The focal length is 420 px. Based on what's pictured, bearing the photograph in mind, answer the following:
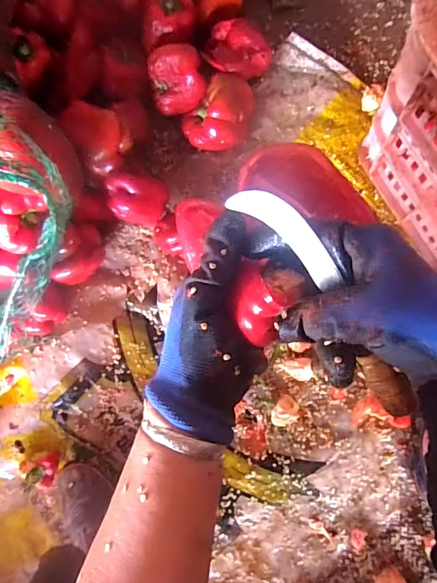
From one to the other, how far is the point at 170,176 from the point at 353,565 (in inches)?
23.74

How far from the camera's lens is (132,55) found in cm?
59.8

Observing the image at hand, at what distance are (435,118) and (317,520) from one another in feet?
1.661

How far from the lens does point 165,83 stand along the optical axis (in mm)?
574

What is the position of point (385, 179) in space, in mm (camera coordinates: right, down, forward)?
(223, -150, 568)

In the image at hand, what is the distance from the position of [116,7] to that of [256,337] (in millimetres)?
501

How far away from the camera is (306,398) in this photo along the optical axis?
0.588m

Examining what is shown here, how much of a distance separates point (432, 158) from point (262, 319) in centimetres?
28.1

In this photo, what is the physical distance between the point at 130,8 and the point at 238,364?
1.664 ft

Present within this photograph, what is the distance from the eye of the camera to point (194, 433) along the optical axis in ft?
0.905

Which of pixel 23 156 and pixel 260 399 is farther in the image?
pixel 260 399

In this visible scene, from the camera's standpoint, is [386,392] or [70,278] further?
[70,278]

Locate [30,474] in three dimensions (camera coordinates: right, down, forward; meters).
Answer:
(-0.267, 0.261, 0.603)

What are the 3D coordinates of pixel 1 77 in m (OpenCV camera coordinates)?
(-0.226, -0.222, 0.441)

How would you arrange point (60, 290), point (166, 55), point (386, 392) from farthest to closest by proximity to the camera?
1. point (60, 290)
2. point (166, 55)
3. point (386, 392)

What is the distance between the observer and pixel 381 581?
0.545 meters

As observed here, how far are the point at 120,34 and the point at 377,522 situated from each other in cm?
74.7

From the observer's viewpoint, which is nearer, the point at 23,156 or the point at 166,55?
the point at 23,156

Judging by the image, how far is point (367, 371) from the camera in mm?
275

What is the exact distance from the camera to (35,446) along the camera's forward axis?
62.3 centimetres

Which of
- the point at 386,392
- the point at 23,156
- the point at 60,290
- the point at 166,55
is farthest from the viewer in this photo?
the point at 60,290

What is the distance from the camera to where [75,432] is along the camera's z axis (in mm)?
626

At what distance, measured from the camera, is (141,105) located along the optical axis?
62.3cm
